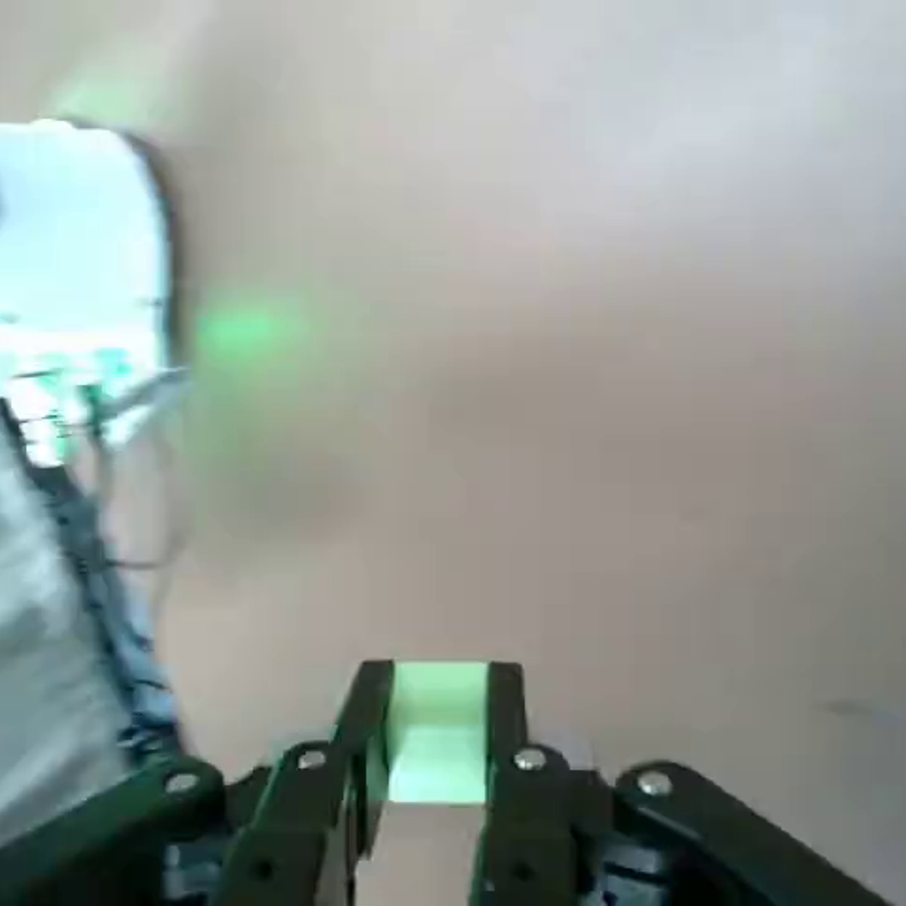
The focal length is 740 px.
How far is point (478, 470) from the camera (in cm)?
34.8
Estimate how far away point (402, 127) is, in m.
0.331
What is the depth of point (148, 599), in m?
0.624
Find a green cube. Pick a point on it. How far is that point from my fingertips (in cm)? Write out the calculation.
Where the fingertips would meet: at (443, 701), depth ≈ 15.6 cm
Green cube: at (438, 752), depth ≈ 13.3 cm
Forward = object depth - fingertip depth = 13.3 - 15.6 = -2.3 cm
Right of the fingertips ≈ 0.0 cm
Down from the fingertips ≈ 0.2 cm
Total distance = √(forward² + right² + down²) = √((-2.3)² + 0.0² + 0.2²) = 2.3 cm
